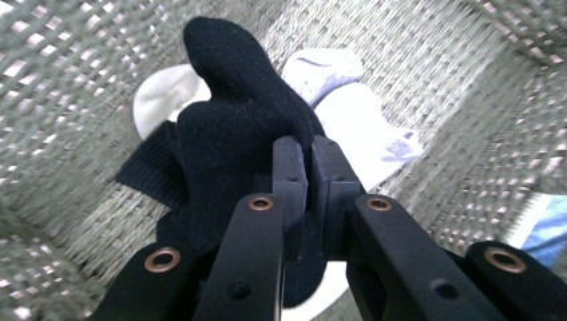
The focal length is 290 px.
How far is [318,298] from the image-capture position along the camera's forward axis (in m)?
0.204

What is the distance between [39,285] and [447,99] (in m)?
0.313

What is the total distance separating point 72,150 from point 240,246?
0.202 metres

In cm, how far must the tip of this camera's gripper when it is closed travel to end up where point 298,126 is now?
2.4

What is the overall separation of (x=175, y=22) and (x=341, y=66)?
0.124m

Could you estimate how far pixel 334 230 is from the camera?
8.7 cm

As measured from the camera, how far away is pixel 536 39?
24.6 cm

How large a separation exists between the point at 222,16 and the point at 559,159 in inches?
9.98

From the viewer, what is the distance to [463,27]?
257 millimetres

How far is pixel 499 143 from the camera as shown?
0.240 metres

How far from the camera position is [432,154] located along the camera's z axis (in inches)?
9.41

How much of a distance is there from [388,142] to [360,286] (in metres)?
0.145

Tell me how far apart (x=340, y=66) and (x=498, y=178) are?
14.3cm

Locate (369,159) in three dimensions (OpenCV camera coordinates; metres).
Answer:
(0.063, 0.000, 0.209)

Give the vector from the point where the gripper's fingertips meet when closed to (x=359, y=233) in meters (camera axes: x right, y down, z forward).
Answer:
(0.009, 0.012, -0.038)

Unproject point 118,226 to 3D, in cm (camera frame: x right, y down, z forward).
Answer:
(-11.7, 4.8, 20.5)

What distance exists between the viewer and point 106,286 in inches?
7.85

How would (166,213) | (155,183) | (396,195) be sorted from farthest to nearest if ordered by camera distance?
(396,195), (166,213), (155,183)

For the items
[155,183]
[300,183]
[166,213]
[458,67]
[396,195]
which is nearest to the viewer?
[300,183]

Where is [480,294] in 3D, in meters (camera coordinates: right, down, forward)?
(0.034, 0.023, 0.049)

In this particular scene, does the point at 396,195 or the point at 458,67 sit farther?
the point at 458,67

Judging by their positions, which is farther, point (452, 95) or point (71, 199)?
point (452, 95)

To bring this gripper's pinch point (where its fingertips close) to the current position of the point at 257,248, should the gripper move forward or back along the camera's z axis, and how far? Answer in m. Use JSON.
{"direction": "back", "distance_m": 0.051}

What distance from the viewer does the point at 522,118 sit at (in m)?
0.240

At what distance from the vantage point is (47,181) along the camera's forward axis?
201 millimetres

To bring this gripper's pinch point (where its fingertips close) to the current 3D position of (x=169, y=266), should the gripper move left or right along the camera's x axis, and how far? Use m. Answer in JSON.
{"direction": "left", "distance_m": 0.034}

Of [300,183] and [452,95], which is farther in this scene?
[452,95]
